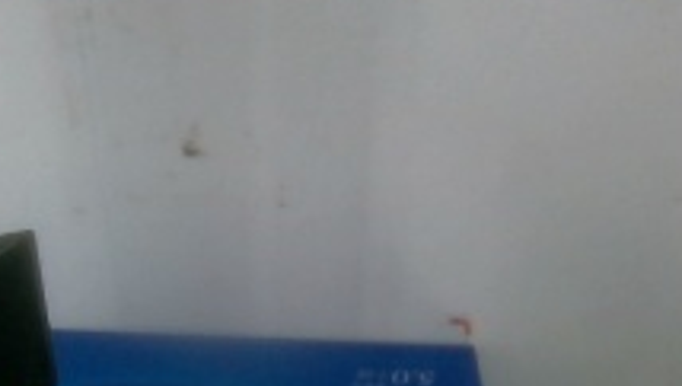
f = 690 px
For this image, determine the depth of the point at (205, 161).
It's 28.3 cm away.
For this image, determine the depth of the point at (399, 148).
It's 27.6 cm away.
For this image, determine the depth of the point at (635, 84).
It's 26.4 cm away.
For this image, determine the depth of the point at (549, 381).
It's 30.4 cm away.
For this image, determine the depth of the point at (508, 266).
It's 28.9 cm away.
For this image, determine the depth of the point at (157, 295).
It's 30.2 cm away.
